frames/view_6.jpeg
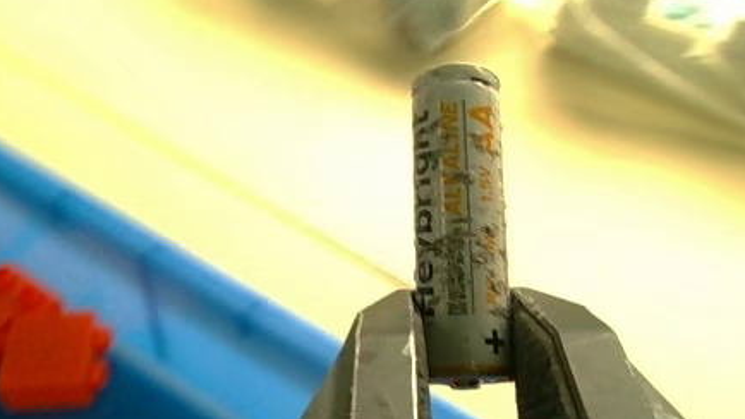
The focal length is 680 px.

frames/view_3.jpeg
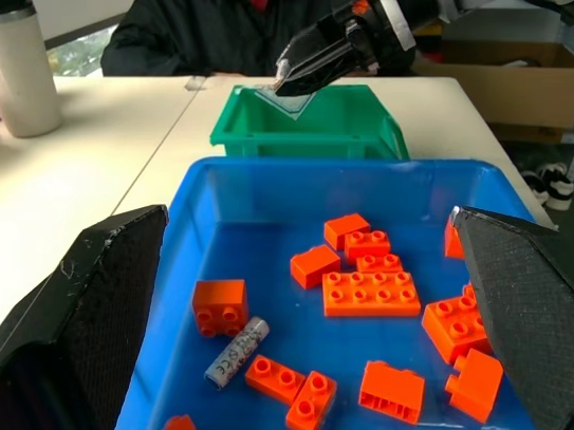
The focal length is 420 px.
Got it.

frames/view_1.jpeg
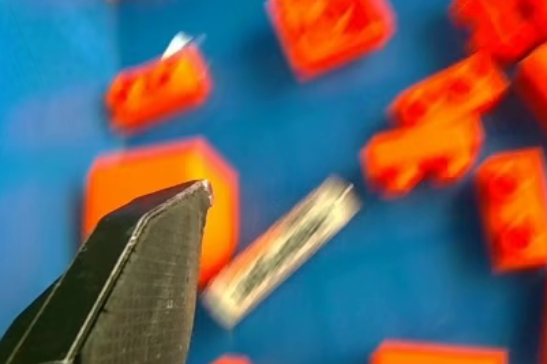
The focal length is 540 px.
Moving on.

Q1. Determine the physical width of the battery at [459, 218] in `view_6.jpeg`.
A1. 0.013 m

